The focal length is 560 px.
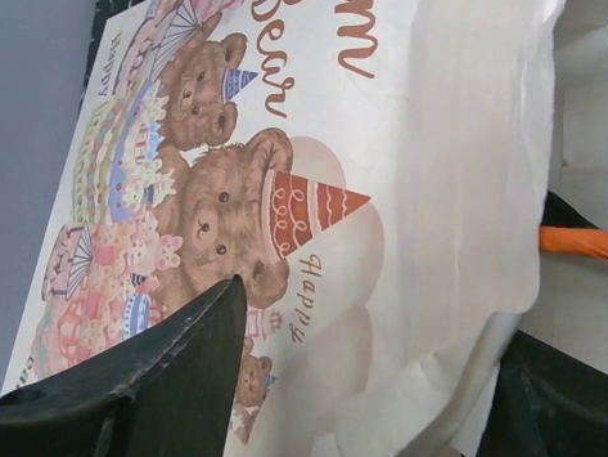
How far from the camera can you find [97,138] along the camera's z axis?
26.0 centimetres

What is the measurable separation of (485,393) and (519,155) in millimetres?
45

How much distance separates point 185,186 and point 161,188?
1.5 cm

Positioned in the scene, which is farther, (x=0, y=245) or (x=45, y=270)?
(x=0, y=245)

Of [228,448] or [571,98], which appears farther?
[571,98]

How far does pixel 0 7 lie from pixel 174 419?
60.2 centimetres

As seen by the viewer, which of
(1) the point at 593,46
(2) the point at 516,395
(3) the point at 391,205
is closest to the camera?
(2) the point at 516,395

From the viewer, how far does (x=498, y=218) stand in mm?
106

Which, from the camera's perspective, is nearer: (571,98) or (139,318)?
(139,318)

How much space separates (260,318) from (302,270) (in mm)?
21

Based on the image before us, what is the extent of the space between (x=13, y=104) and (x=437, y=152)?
53.6 cm

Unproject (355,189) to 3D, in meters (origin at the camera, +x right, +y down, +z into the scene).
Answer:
(0.015, -0.011, 0.153)

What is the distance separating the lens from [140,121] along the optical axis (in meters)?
0.234

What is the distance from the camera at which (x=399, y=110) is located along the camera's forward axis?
14.7cm

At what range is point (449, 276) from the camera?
4.66 inches

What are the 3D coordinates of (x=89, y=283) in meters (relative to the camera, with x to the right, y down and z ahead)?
(-0.086, 0.022, 0.232)

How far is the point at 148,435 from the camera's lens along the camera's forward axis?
84 mm

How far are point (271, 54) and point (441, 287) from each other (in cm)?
10.4

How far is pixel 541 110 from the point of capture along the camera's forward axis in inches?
3.99

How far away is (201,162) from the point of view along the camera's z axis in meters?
0.199

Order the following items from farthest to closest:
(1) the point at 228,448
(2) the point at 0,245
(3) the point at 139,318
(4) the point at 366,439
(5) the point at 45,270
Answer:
1. (2) the point at 0,245
2. (5) the point at 45,270
3. (3) the point at 139,318
4. (1) the point at 228,448
5. (4) the point at 366,439

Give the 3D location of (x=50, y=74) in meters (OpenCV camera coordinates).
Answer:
(-0.259, -0.159, 0.591)

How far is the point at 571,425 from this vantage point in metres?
0.060
